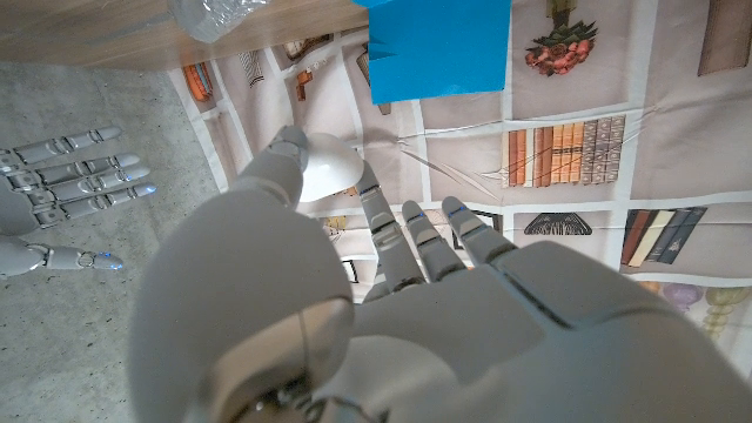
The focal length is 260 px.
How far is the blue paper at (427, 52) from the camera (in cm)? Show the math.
Actual span ≈ 20.9 cm
Endpoints: (369, 52), (505, 52)
Span in the image = 505 − 369 = 136 px
Depth = focal length × actual span / span in the image = 260 × 20.9 / 136 = 40.0 cm
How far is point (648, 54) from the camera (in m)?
0.397
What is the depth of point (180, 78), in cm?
75.8
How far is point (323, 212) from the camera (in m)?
0.730
